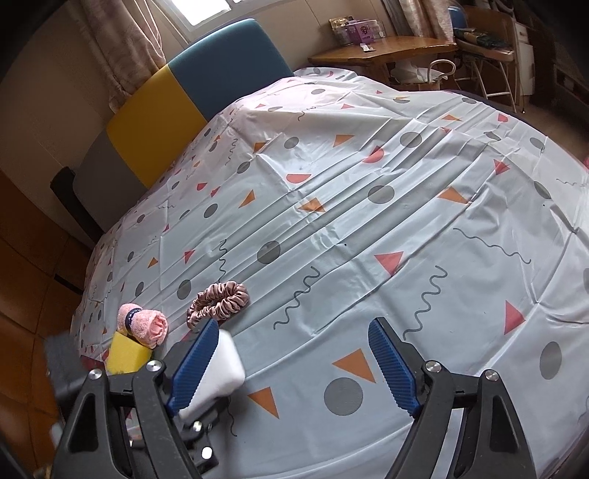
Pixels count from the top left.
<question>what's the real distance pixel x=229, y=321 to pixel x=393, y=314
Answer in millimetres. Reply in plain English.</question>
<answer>The distance of pixel x=229, y=321 from pixel x=393, y=314 is about 166 millimetres.</answer>
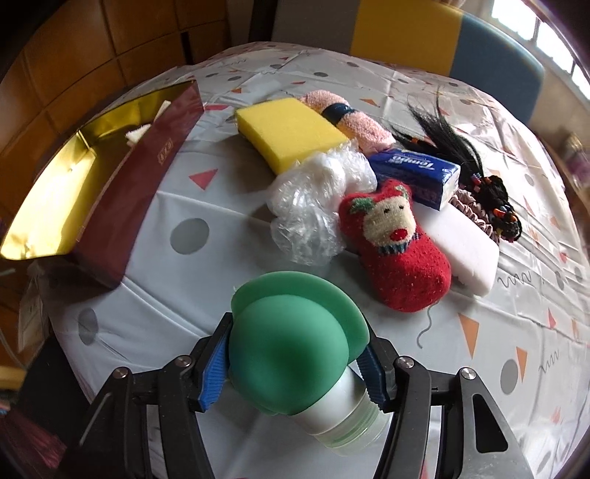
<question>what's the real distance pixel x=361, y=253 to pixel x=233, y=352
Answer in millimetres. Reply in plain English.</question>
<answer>The distance of pixel x=361, y=253 from pixel x=233, y=352 is about 93 millimetres.</answer>
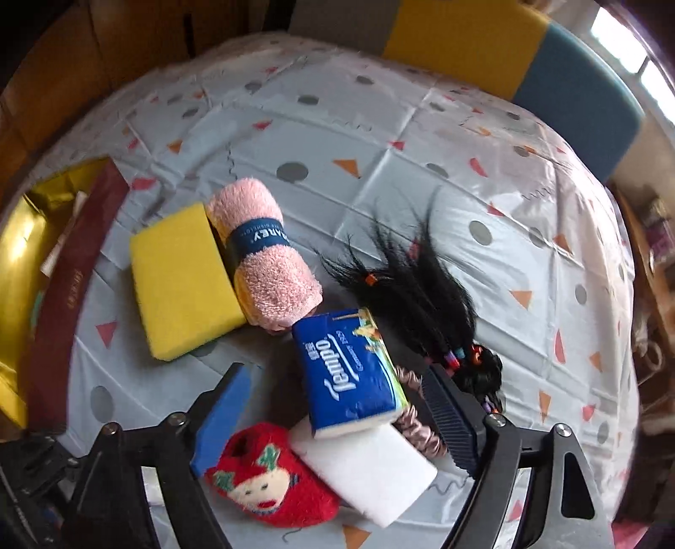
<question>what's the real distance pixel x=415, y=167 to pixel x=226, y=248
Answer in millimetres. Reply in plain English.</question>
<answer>The distance of pixel x=415, y=167 from pixel x=226, y=248 is about 223 millimetres.</answer>
